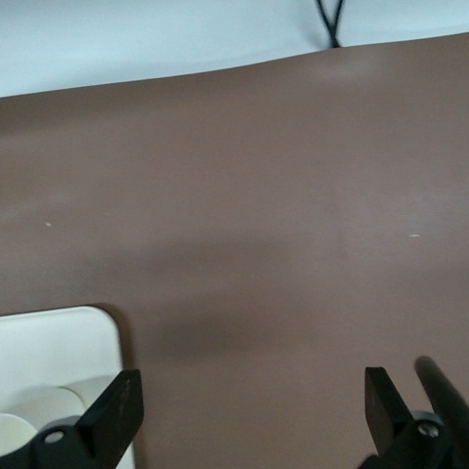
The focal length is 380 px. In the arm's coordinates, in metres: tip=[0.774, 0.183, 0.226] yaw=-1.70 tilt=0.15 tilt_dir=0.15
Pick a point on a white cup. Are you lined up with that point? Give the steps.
White cup: at (7, 432)
Where the gripper would land: (274, 301)
Error right in the picture: about -0.220 m
Error up in the picture: about -0.095 m
Picture right, in the arm's axes = (cos(yaw), sin(yaw)) = (cos(-1.70), sin(-1.70)) = (-0.129, -0.992)
Picture up, in the arm's axes = (-sin(yaw), cos(yaw)) = (0.992, -0.129)
Move = error right * picture right + error up * picture up = -0.220 * (-0.129, -0.992) + (-0.095) * (0.992, -0.129) = (-0.066, 0.230) m
New position = tip + move = (0.774, 0.183) + (-0.066, 0.230) = (0.708, 0.413) m
Distance to move = sqrt((-0.066)^2 + 0.230^2) = 0.239 m
Lined up (within 0.02 m)? 0.239 >= 0.02, so no
